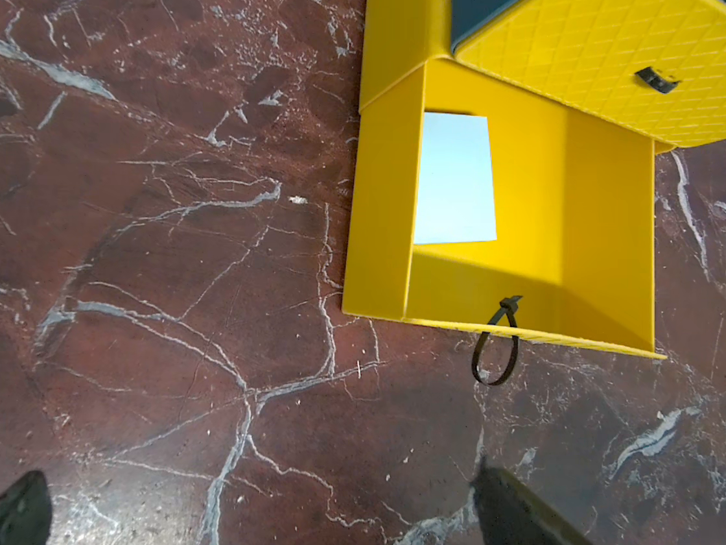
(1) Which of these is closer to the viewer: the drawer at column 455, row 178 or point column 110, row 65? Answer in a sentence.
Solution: Point column 110, row 65 is the nearer one.
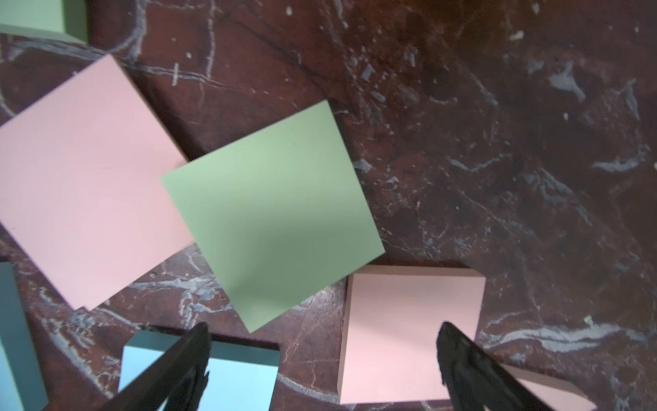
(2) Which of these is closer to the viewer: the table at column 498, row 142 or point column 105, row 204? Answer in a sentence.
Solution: Point column 105, row 204 is the nearer one.
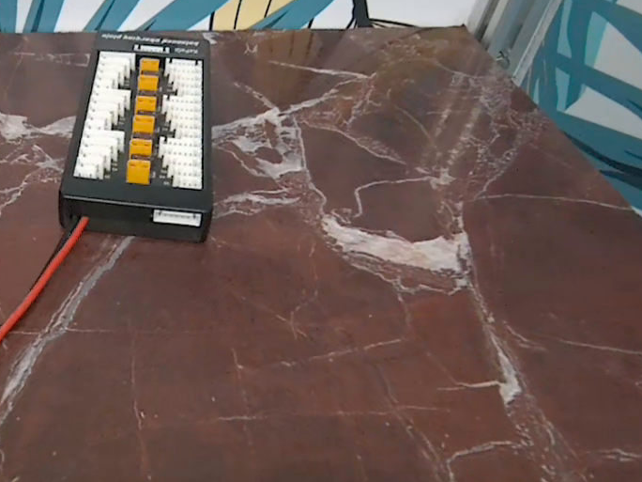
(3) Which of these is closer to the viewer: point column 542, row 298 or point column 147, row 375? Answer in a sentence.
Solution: Point column 147, row 375 is the nearer one.
